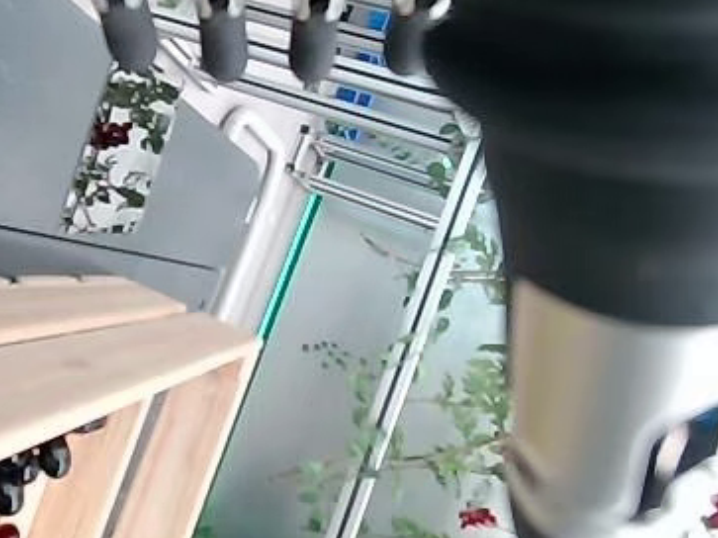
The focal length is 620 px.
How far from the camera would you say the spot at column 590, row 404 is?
roughly 7.8 centimeters
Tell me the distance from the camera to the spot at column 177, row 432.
roughly 47.8 centimeters
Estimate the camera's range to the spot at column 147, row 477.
roughly 47.9 centimeters
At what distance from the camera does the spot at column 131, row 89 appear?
roughly 44.6 centimeters
